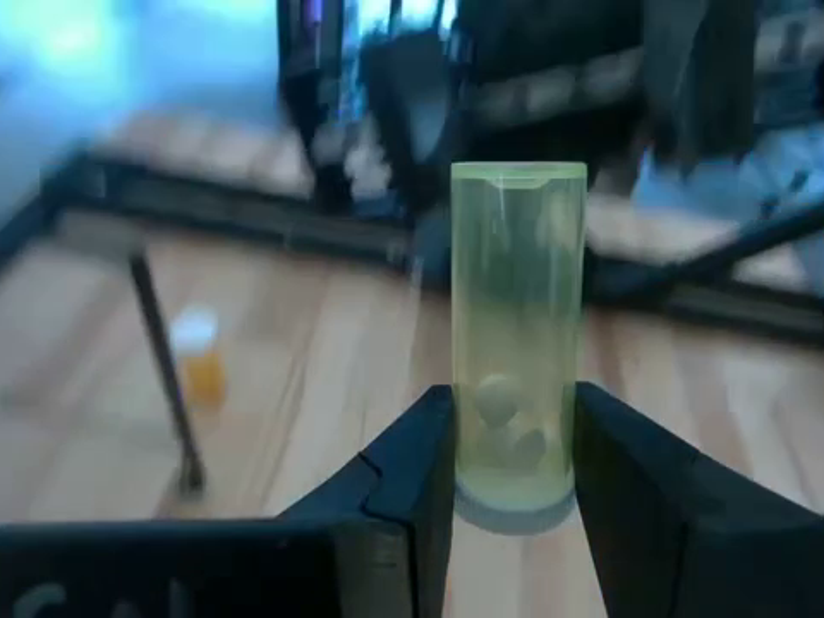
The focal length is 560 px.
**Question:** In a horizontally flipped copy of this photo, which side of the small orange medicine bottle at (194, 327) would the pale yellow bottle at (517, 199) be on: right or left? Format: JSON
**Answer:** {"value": "left"}

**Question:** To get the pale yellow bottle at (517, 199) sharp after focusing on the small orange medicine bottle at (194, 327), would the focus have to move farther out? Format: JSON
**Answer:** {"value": "no"}

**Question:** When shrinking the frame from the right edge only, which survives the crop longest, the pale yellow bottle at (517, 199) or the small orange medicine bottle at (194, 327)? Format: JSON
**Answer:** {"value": "the small orange medicine bottle"}

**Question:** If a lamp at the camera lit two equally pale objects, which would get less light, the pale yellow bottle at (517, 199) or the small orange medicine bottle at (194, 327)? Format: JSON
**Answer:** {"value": "the small orange medicine bottle"}

